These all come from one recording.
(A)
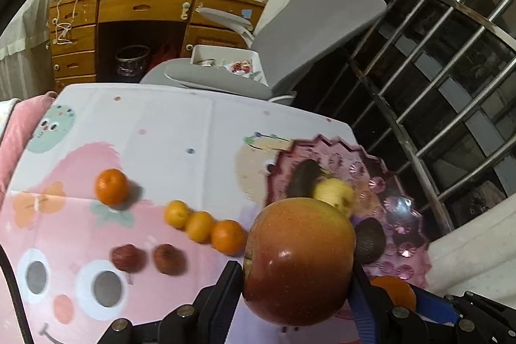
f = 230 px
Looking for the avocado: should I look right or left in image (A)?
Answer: Right.
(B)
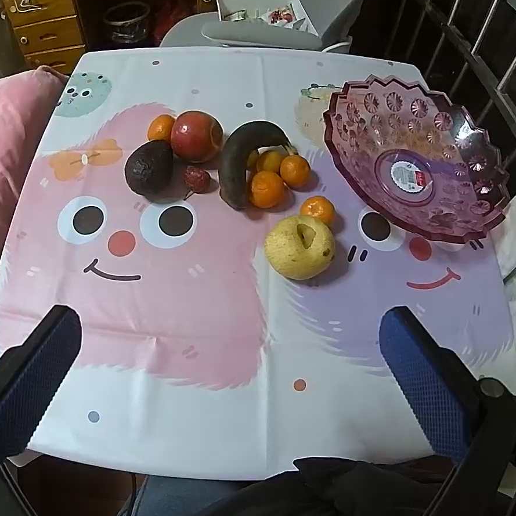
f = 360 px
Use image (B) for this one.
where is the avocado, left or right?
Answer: Left.
